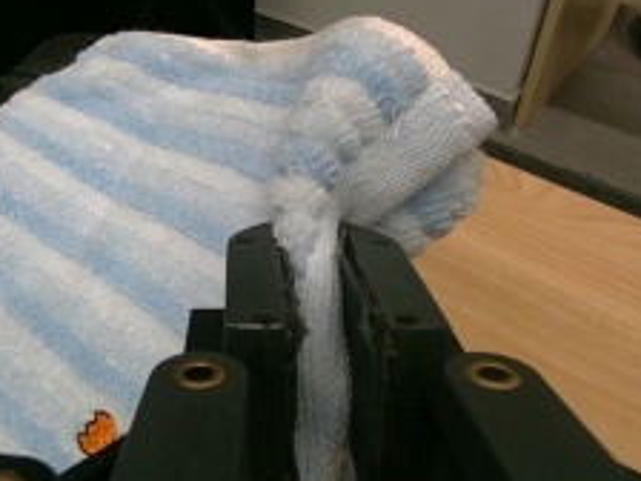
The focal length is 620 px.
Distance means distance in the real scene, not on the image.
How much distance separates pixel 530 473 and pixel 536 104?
1472mm

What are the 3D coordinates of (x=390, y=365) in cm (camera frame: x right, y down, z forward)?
(0.8, 1.5, 7.6)

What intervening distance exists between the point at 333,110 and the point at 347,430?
0.180 feet

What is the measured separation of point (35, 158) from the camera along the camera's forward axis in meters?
0.153

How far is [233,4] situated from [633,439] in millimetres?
1272

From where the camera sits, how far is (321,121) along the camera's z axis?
111 millimetres

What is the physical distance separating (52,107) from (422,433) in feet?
0.448

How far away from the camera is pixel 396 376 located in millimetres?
76

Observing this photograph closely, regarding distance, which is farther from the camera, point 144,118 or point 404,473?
point 144,118

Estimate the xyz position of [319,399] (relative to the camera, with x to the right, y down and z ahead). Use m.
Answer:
(0.000, 0.022, 0.087)

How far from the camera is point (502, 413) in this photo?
0.210 ft

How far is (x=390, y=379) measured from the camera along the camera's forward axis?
7.6 centimetres

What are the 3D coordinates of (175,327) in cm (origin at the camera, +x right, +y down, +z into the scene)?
(-2.7, 1.6, 11.2)

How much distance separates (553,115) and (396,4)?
1.470 feet

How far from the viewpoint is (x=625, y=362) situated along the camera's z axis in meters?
0.301

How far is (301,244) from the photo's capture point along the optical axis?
9.9 centimetres

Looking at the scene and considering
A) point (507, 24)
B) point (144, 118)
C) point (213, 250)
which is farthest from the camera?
point (507, 24)

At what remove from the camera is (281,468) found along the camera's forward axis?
0.079 m

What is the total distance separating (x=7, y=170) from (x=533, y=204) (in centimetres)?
30.3

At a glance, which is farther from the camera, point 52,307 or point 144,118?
point 144,118

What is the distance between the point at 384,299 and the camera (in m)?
0.082

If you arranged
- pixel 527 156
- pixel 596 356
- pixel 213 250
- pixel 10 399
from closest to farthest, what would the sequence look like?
pixel 10 399 < pixel 213 250 < pixel 596 356 < pixel 527 156

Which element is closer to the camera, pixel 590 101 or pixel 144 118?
pixel 144 118
